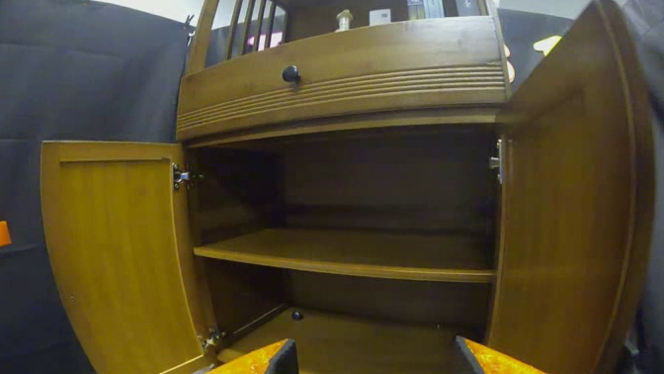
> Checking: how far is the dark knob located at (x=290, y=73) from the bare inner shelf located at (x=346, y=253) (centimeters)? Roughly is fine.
34
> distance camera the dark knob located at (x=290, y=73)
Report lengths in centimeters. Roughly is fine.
43
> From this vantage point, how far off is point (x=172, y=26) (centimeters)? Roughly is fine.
123
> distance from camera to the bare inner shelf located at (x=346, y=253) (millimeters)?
532
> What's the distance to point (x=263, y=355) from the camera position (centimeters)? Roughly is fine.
12
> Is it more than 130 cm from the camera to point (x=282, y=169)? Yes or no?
No.
